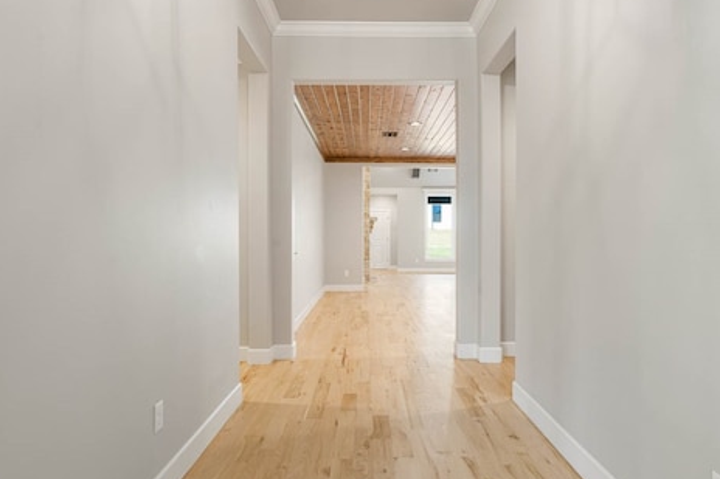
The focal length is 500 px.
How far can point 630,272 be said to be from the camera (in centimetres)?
173

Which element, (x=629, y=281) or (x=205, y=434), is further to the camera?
(x=205, y=434)

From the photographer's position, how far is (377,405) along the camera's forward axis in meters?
3.08

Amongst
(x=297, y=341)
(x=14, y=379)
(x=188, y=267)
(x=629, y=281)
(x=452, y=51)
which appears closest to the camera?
(x=14, y=379)

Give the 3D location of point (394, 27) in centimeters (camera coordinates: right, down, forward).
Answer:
(30, -177, 414)

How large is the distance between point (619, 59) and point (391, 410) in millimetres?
2197

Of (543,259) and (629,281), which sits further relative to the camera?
(543,259)

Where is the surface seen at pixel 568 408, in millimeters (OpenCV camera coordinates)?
(964, 778, 2282)

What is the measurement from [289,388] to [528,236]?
6.15 ft

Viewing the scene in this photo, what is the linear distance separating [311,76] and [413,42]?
91 centimetres

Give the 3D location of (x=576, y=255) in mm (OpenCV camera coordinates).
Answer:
(960, 68, 2183)

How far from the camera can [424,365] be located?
13.2 feet

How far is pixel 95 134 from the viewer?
148 cm

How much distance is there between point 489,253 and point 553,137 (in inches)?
66.4

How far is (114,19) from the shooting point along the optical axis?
5.19ft

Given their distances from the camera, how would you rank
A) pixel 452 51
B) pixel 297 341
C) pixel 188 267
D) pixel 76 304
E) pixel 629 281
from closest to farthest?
pixel 76 304 < pixel 629 281 < pixel 188 267 < pixel 452 51 < pixel 297 341

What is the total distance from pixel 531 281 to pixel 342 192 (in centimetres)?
762

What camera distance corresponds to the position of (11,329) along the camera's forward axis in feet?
3.79

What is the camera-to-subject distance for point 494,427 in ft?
8.89

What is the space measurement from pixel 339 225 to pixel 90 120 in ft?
28.4

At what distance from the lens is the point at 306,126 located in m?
7.13

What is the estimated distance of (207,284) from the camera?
252 centimetres

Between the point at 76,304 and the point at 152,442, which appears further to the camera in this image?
the point at 152,442
